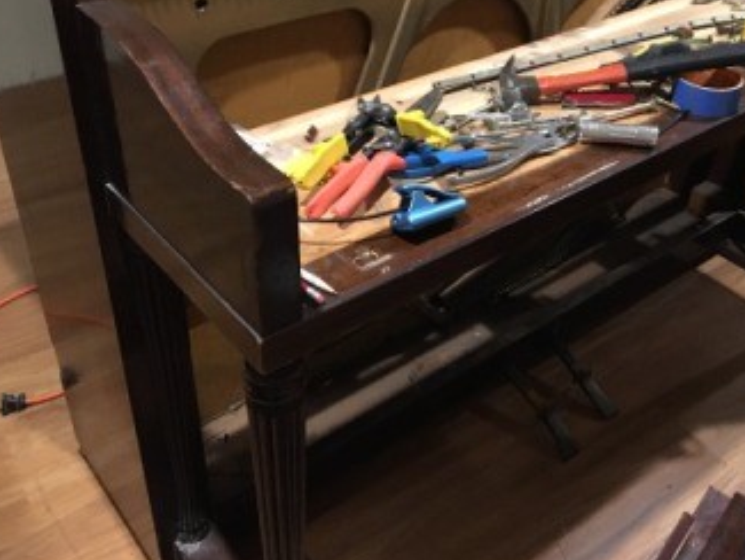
What's the depth to the roll of tape at [709, 92], in centimeters? A rough figure will do. Answer in JSON. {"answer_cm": 203}
What's the depth to the pliers at [519, 152], in centimeters? A rough figure will do. Answer in JSON. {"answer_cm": 192}
Give me the range from the camera to pixel [216, 379]. I need it in centimeters. A rough figure will do. Answer in JSON. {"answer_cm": 247}
How far is pixel [308, 28] from me, looking through this camera, in centimeters? A rough figure will do. Answer in JSON. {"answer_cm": 230}
Checking: how far is the roll of tape at [709, 92] from the pliers at [519, 152], in centimeters? A rough figure will do. Answer in JSON. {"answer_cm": 31}
How far does pixel [308, 28] sit from pixel [216, 379], in centimeters? A rough figure will do. Answer in JSON. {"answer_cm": 64}
Find the depth of pixel [170, 453]. I need it in centimeters. A rough figure will do. Answer in JSON. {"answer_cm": 215}
does pixel [365, 136] sit further than 400 cm away from the lens
Answer in JSON. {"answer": false}
